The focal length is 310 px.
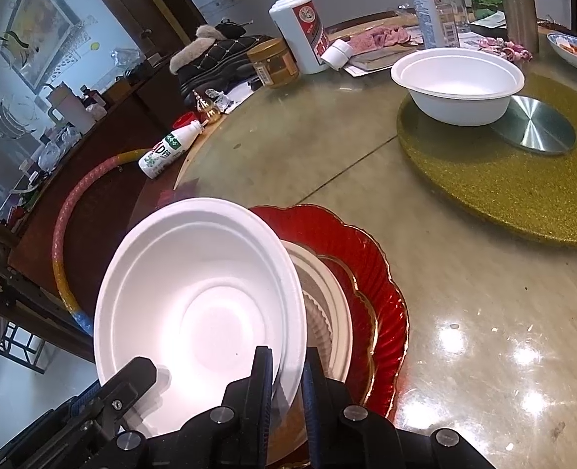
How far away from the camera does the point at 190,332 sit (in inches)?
6.89

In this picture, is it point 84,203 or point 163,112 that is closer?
point 84,203

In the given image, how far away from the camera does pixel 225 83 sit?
638 mm

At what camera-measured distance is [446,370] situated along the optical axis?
17.8cm

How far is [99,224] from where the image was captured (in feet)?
3.354

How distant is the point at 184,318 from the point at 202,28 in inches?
27.10

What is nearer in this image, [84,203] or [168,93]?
[84,203]

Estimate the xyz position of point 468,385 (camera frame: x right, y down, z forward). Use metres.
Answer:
(0.127, 0.099, 0.164)

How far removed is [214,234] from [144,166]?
0.461m

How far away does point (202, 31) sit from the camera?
581 mm

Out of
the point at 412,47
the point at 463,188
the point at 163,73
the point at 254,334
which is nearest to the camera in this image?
the point at 254,334

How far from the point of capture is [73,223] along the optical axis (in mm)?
930

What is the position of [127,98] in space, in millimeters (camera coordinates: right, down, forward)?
(-705, -636, 1130)

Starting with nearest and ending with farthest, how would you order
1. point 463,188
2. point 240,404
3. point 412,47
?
1. point 240,404
2. point 463,188
3. point 412,47

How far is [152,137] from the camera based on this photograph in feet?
4.154

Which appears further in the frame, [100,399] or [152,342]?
[152,342]

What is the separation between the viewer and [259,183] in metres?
0.390

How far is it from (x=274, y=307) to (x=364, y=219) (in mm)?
167

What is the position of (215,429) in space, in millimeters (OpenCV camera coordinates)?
(-20, 51, 67)

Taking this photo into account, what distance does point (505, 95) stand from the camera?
20.5 cm

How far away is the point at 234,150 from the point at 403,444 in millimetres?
461

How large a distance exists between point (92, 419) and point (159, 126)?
144.6 cm

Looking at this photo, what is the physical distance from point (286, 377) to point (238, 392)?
0.88 inches
